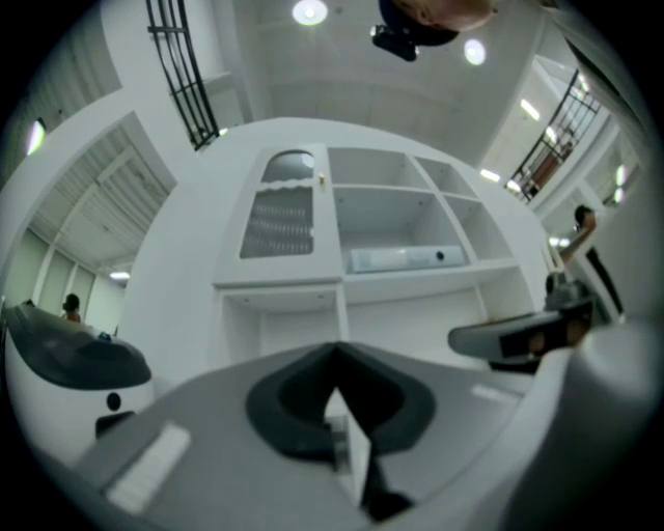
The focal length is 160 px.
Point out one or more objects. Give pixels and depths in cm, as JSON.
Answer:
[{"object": "cabinet door", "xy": [277, 224], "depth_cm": 38.3}]

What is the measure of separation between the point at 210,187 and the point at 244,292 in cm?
105.2

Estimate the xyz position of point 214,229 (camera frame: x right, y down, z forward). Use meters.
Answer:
(-0.611, -0.184, 0.674)

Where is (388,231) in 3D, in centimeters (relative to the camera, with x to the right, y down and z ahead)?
(25.3, -15.7, 69.2)

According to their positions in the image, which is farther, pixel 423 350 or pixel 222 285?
pixel 423 350

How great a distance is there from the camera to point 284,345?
0.46m

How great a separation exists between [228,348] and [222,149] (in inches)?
73.30

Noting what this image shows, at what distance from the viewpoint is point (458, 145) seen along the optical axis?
3.43m

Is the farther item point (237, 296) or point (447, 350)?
point (447, 350)

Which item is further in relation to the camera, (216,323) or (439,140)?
(439,140)

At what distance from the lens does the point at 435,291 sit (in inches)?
20.38

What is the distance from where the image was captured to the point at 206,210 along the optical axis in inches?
29.26

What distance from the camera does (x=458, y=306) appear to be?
21.36 inches

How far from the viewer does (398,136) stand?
4.552 ft

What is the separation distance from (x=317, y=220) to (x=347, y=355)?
343 millimetres

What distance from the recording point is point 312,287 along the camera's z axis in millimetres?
322

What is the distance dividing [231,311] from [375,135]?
1.90 m

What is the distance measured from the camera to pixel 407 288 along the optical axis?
43.1cm
